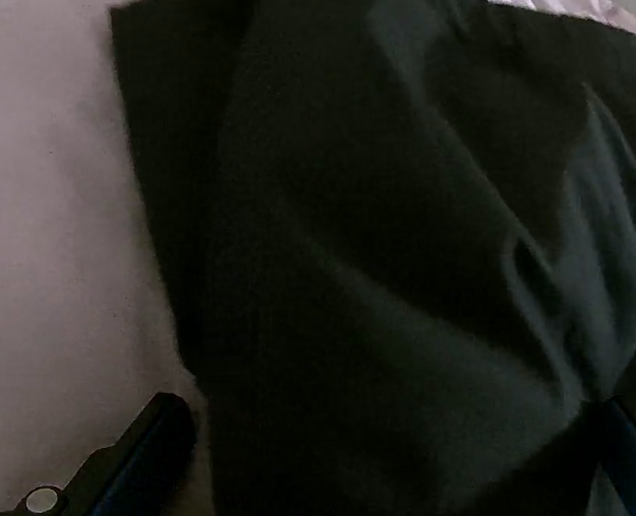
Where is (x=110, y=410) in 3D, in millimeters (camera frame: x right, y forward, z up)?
(-41, 83, -29)

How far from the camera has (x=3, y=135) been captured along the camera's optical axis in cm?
9.0

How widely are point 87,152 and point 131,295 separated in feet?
0.12

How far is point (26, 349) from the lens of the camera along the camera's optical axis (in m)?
0.08

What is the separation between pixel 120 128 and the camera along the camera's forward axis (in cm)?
10.7

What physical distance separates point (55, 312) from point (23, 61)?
0.07m

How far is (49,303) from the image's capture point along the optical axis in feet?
0.27

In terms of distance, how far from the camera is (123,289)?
0.09 meters

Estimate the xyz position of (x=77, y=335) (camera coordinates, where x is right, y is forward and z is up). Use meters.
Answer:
(-0.047, 0.085, -0.015)

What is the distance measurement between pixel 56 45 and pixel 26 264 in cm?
6.2

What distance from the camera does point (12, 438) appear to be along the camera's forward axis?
7.2cm

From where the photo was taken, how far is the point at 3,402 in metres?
0.07

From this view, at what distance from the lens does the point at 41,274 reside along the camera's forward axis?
0.277 ft

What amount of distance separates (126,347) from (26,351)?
0.82 inches

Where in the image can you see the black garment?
(466, 240)
